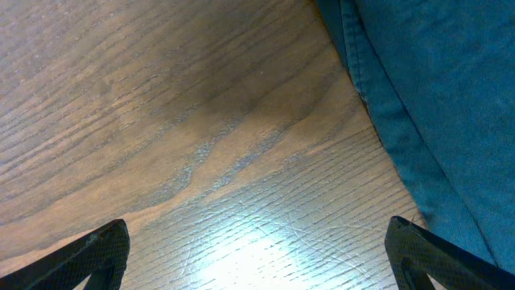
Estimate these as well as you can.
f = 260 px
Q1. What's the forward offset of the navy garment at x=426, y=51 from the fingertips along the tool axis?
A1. Estimated 0.092 meters.

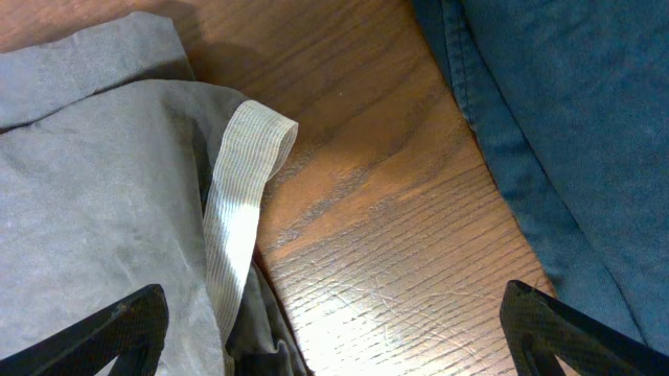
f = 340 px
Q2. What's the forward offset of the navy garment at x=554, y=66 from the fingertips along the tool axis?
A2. Estimated 0.091 meters.

